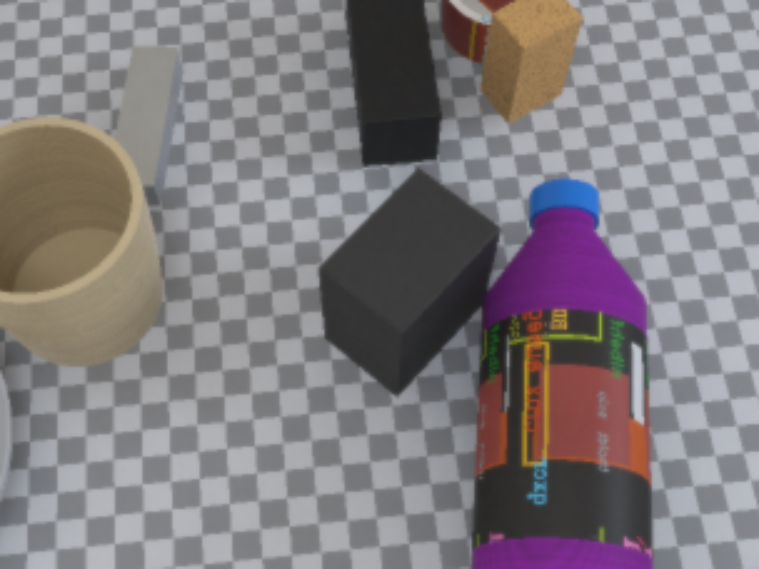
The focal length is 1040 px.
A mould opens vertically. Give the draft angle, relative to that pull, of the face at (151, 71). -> 90°.
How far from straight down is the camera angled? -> 26°.
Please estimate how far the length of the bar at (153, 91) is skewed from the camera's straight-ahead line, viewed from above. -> 2°.
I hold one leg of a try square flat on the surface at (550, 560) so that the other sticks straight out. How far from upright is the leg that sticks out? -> 16°.
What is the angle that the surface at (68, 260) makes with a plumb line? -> 90°.
